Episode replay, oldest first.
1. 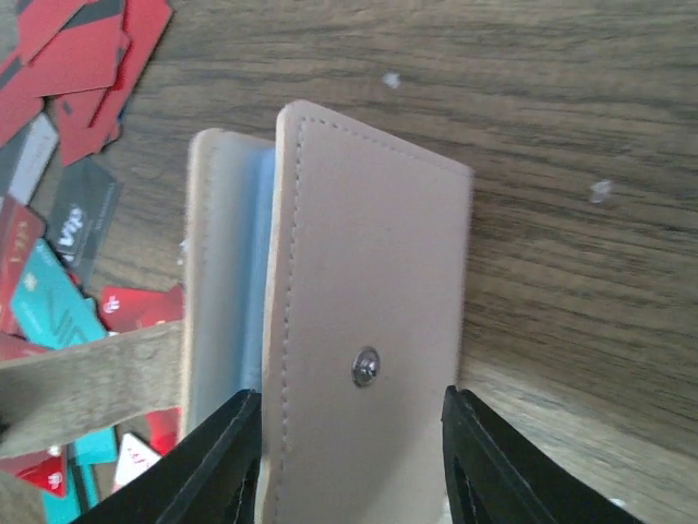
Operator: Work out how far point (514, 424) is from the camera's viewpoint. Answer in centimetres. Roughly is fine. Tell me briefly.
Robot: About 13 cm.
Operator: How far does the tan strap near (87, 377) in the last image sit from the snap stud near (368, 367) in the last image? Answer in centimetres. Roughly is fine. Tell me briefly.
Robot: roughly 6 cm
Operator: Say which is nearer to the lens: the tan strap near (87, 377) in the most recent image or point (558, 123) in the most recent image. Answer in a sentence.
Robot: The tan strap near (87, 377) in the most recent image is nearer the lens.
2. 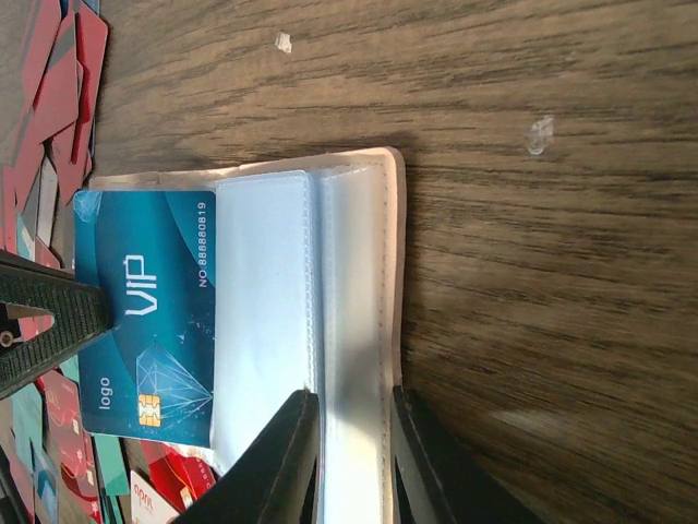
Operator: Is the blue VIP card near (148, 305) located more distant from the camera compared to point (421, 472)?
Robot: Yes.
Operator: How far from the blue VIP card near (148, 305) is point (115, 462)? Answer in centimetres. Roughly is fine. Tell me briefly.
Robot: ~14 cm
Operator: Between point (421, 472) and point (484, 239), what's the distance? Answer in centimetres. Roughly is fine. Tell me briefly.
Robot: Approximately 4 cm.
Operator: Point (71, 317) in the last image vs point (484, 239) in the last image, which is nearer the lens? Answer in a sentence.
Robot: The nearer one is point (484, 239) in the last image.
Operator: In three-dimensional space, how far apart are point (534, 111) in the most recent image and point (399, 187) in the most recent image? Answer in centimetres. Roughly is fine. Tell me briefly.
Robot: Roughly 3 cm.
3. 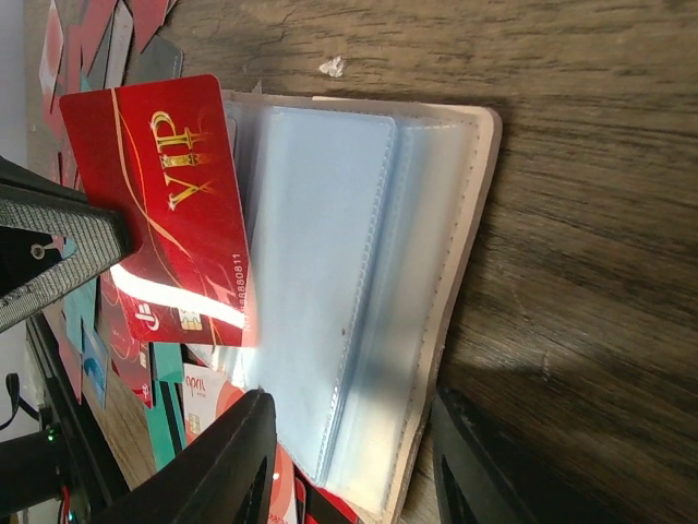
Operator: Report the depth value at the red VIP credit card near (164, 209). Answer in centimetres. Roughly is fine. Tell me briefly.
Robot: Around 14 cm.
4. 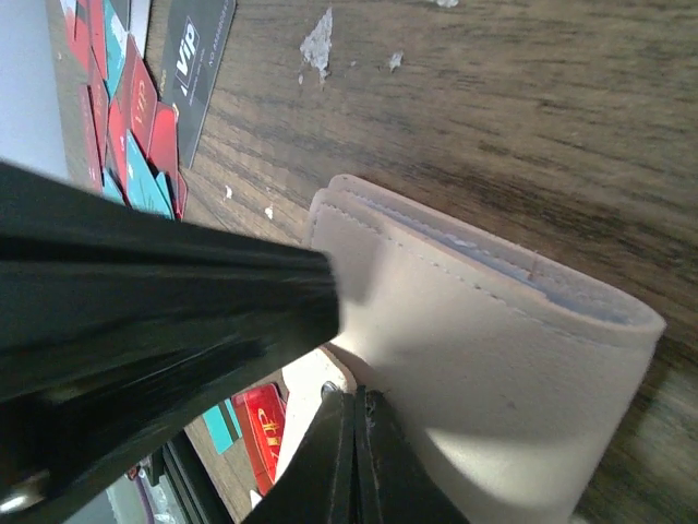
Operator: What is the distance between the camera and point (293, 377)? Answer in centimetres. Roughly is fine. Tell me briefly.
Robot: Approximately 12 cm.
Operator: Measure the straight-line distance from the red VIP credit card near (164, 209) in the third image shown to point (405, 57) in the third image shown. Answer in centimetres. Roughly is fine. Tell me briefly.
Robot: 9 cm or so.
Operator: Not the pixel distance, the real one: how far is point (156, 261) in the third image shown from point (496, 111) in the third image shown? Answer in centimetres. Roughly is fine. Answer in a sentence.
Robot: It's about 11 cm.
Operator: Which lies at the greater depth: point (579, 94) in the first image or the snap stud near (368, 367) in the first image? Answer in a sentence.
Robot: Point (579, 94) in the first image is more distant.
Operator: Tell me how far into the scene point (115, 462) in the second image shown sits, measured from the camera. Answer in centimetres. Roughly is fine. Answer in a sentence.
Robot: It's about 22 cm away.
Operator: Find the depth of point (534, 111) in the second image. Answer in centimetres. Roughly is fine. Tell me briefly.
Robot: 7 cm, roughly.
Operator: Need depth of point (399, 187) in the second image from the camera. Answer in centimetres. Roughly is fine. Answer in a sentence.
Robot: It's about 9 cm away.
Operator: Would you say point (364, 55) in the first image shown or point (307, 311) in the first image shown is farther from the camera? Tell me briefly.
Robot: Farther: point (364, 55) in the first image shown
